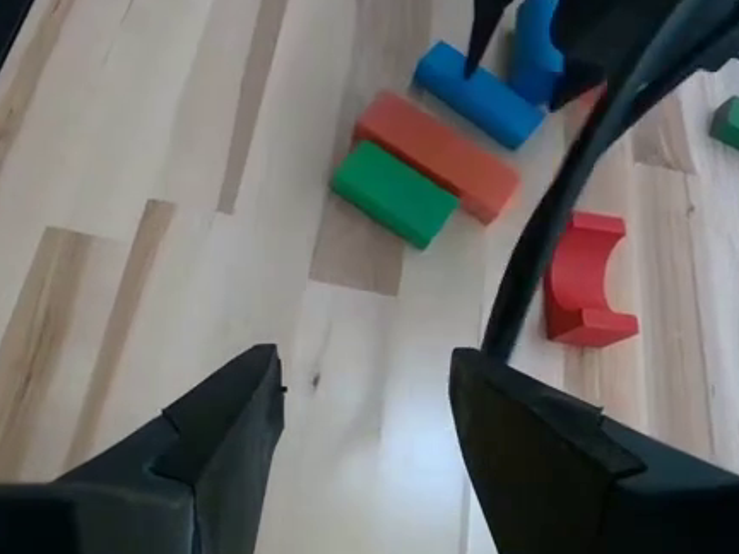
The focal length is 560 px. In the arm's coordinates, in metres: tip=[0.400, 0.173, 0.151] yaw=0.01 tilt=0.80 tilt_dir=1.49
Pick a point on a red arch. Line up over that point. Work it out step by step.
Red arch: pixel (585, 324)
Where the gripper would land: (308, 456)
Offset right in the picture ~ 0.125 m
Offset up in the picture ~ 0.056 m
Picture right, in the arm's axes = (cos(yaw), sin(yaw)) = (cos(0.01), sin(0.01)) = (1.000, 0.010)
Picture up, in the arm's axes = (-sin(yaw), cos(yaw)) = (-0.010, 1.000)
Move = offset right * picture right + offset up * picture up = 0.125 * (1.000, 0.010) + 0.056 * (-0.010, 1.000) = (0.124, 0.057) m
New position = tip + move = (0.400, 0.173) + (0.124, 0.057) = (0.524, 0.230) m
Distance to move = sqrt(0.124**2 + 0.057**2) = 0.136 m
Lined up already (within 0.02 m)? 0.136 >= 0.02, so no
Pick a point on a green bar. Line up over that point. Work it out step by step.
Green bar: pixel (387, 190)
Where the gripper would land: (308, 456)
Offset right in the picture ~ 0.038 m
Offset up in the picture ~ 0.128 m
Picture right, in the arm's axes = (cos(yaw), sin(yaw)) = (cos(0.01), sin(0.01)) = (1.000, 0.010)
Picture up, in the arm's axes = (-sin(yaw), cos(yaw)) = (-0.010, 1.000)
Move = offset right * picture right + offset up * picture up = 0.038 * (1.000, 0.010) + 0.128 * (-0.010, 1.000) = (0.037, 0.128) m
New position = tip + move = (0.400, 0.173) + (0.037, 0.128) = (0.437, 0.301) m
Distance to move = sqrt(0.037**2 + 0.128**2) = 0.133 m
Lined up already (within 0.02 m)? 0.133 >= 0.02, so no
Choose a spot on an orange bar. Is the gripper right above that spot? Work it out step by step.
Orange bar: pixel (396, 125)
Where the gripper would land: (308, 456)
Offset right in the picture ~ 0.045 m
Offset up in the picture ~ 0.168 m
Picture right, in the arm's axes = (cos(yaw), sin(yaw)) = (cos(0.01), sin(0.01)) = (1.000, 0.010)
Picture up, in the arm's axes = (-sin(yaw), cos(yaw)) = (-0.010, 1.000)
Move = offset right * picture right + offset up * picture up = 0.045 * (1.000, 0.010) + 0.168 * (-0.010, 1.000) = (0.043, 0.168) m
New position = tip + move = (0.400, 0.173) + (0.043, 0.168) = (0.443, 0.341) m
Distance to move = sqrt(0.043**2 + 0.168**2) = 0.173 m
Lined up (within 0.02 m)? 0.173 >= 0.02, so no
